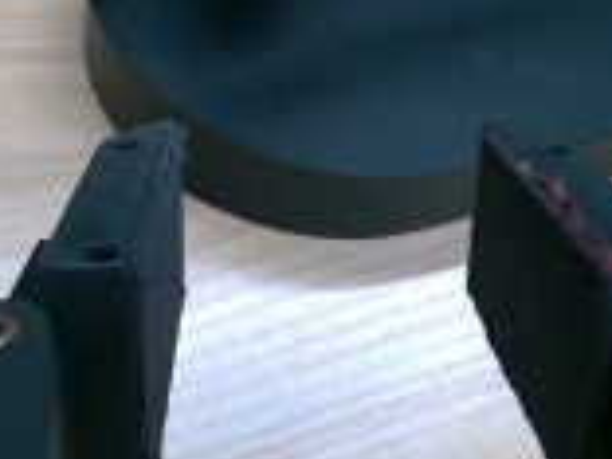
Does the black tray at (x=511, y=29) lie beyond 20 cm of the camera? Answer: Yes.
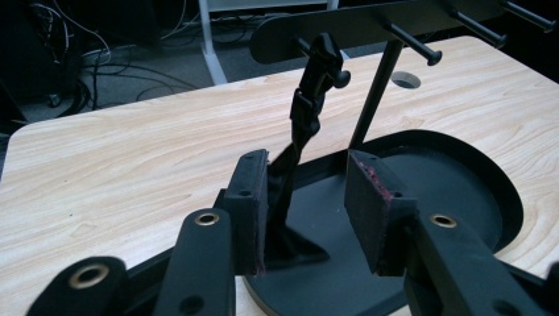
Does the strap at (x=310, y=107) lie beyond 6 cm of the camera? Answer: Yes.
